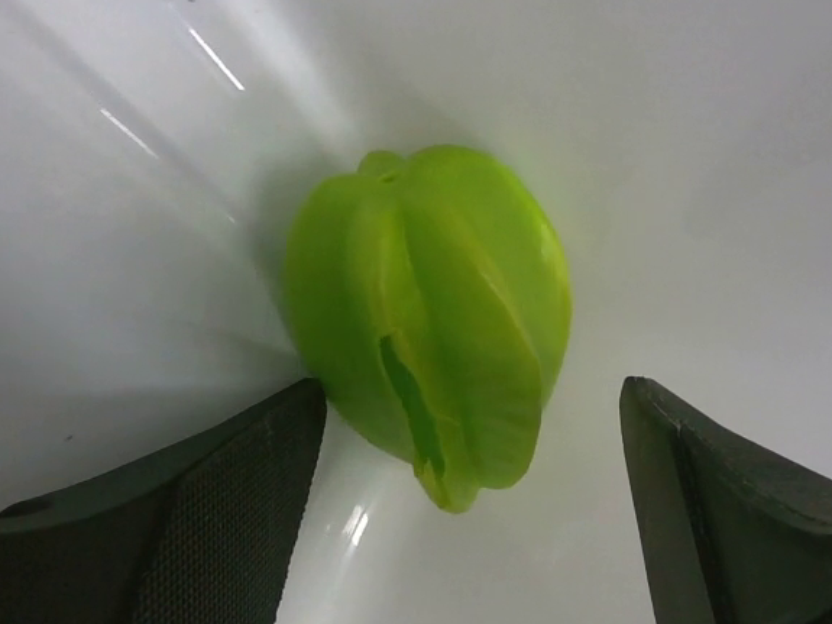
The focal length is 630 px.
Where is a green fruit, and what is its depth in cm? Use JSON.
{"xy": [429, 290], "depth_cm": 10.9}
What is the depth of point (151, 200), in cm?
10.8
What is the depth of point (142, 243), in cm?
10.8
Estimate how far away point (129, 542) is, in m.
0.070
